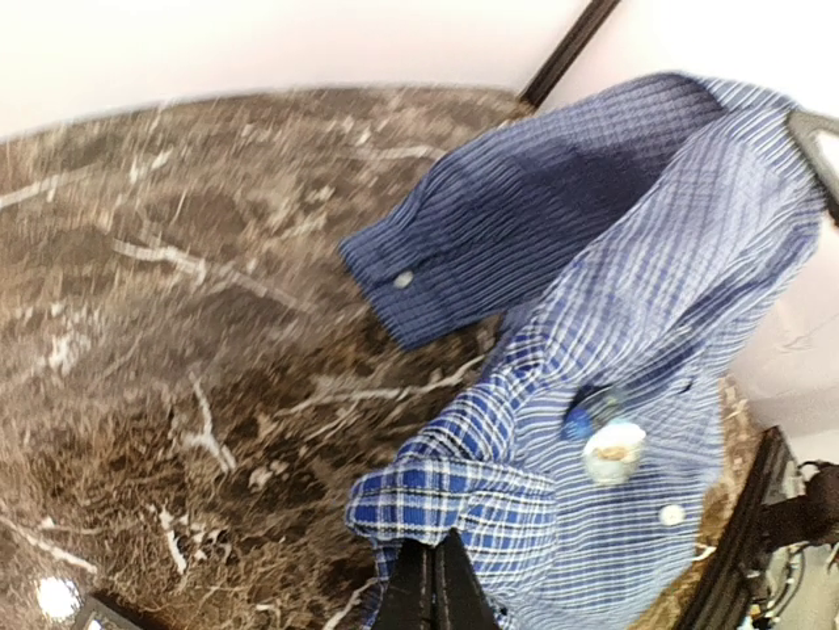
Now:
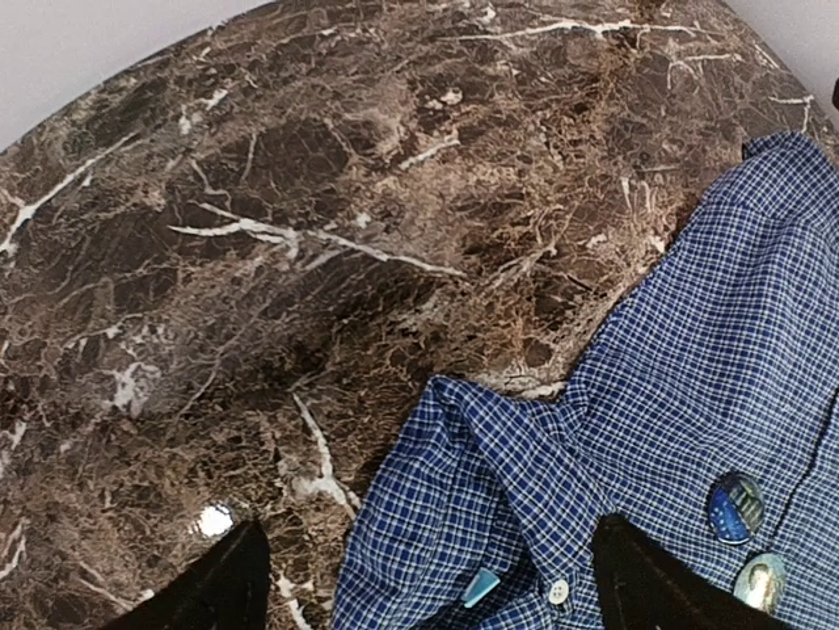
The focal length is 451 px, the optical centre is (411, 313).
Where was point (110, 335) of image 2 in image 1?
[54, 313]
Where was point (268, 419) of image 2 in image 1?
[168, 388]
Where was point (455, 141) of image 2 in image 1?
[323, 222]
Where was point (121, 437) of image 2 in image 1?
[49, 389]
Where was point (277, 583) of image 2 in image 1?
[159, 515]
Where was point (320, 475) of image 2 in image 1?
[202, 432]
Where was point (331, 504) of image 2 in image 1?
[207, 455]
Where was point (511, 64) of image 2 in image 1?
[372, 176]
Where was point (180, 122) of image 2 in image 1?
[130, 170]
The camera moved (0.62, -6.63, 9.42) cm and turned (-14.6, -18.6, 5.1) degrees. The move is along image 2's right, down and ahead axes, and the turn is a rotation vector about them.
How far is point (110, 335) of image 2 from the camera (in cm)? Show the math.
In image 1: (54, 313)
Lens distortion: too large to triangulate
Depth by eye: about 21.3 cm
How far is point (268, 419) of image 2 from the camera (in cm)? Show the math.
In image 1: (168, 388)
Lens distortion: too large to triangulate
Depth by eye: about 20.9 cm
